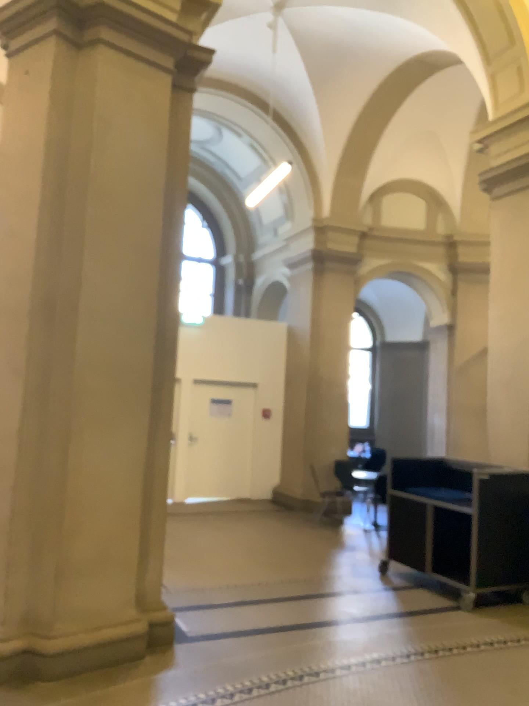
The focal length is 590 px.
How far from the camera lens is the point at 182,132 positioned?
4367 mm

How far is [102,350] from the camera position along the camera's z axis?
3834 millimetres

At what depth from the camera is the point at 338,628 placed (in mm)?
4367

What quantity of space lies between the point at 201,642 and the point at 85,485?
1.35 meters

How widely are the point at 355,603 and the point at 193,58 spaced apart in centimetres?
444

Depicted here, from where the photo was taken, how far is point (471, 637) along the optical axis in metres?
4.36

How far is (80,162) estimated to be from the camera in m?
3.79

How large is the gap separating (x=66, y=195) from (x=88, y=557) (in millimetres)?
2275

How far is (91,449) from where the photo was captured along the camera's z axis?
376cm

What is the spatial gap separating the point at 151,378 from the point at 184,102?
2084mm

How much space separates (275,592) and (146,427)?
6.58 feet

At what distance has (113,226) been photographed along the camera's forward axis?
391cm

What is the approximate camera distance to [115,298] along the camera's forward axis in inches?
154

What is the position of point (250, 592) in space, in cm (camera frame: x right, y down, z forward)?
(-10, 205, 492)

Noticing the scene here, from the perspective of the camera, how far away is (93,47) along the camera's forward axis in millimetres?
3875

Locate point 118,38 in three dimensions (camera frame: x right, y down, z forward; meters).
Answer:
(-0.96, -2.03, 3.93)

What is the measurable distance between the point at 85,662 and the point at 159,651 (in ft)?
1.63

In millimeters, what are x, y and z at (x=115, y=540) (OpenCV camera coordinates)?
(-954, 1259, 3840)
